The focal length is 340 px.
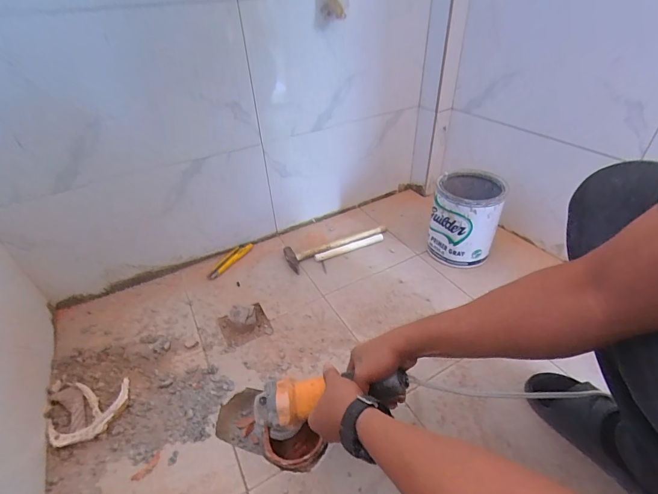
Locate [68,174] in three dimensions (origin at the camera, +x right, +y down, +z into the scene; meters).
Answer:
(-0.577, -0.161, 0.753)

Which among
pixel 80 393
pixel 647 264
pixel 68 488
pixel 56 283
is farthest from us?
pixel 56 283

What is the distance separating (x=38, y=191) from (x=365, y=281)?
2.534 feet

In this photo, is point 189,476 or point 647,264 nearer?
point 647,264

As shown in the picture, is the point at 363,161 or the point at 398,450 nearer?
the point at 398,450

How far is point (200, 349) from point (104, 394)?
7.37 inches

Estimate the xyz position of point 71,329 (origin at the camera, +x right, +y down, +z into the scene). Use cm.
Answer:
(-62.4, 20.1, 82.4)

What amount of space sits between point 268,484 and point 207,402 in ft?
0.618

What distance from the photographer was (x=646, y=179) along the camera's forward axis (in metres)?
0.384

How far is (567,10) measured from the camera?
2.607 ft

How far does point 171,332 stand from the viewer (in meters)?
0.798

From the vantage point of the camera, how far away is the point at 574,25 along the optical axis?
0.800 metres

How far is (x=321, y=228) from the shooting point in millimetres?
1108

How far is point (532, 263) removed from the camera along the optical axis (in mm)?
910

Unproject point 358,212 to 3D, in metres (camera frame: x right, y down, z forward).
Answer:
(0.101, -0.117, 1.165)

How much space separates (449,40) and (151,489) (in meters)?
1.134

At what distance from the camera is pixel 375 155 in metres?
1.112

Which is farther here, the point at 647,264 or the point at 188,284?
the point at 188,284

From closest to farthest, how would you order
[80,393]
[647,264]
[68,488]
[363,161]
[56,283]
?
[647,264] < [68,488] < [80,393] < [56,283] < [363,161]

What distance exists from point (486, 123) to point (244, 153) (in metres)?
0.679

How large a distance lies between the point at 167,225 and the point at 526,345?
869mm

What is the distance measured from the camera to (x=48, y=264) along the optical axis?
817mm

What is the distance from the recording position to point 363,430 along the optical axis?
0.371m
